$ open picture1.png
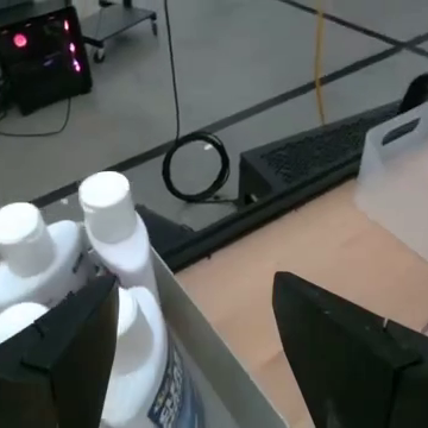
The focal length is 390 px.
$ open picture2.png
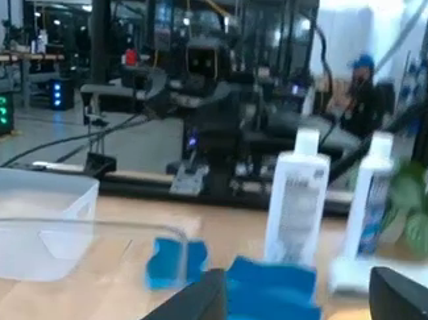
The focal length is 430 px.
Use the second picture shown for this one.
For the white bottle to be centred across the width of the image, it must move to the left.
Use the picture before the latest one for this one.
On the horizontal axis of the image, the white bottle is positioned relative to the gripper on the left.
